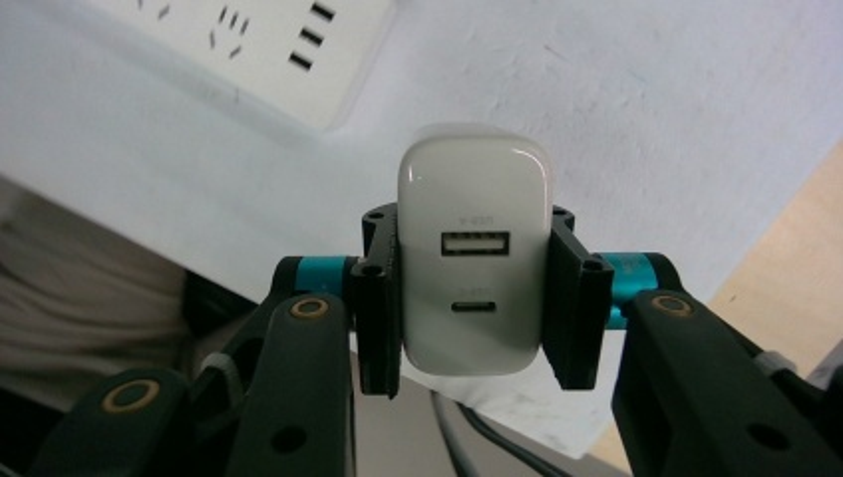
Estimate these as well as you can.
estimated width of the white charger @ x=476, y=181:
31 mm
